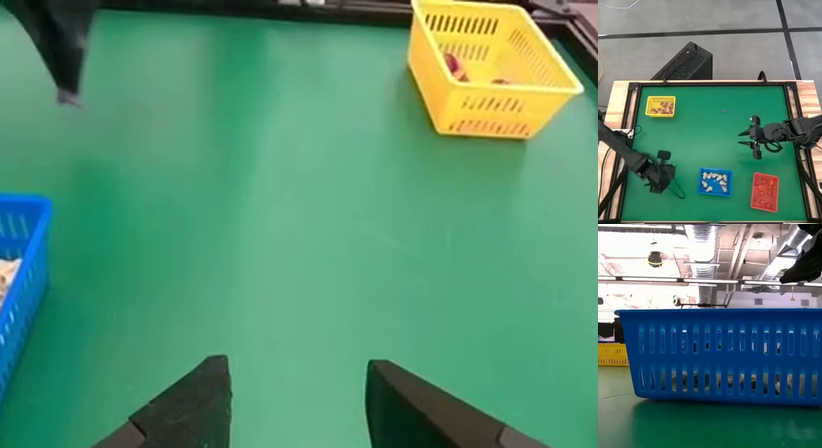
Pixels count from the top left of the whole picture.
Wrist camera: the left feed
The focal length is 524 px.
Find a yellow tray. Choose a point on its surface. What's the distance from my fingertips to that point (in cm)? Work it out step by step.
Where the fingertips would meet: pixel (302, 380), depth ~ 10.9 cm
Yellow tray: pixel (489, 64), depth ~ 53.1 cm
Forward = object depth - fingertip depth = 53.1 - 10.9 = 42.2 cm
Right of the fingertips ~ 23.3 cm
Down from the fingertips ~ -25.2 cm
Total distance = sqrt(forward**2 + right**2 + down**2) = sqrt(42.2**2 + 23.3**2 + (-25.2)**2) = 54.4 cm
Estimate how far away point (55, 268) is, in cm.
33.3
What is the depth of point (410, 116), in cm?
47.4
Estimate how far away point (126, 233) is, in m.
0.357
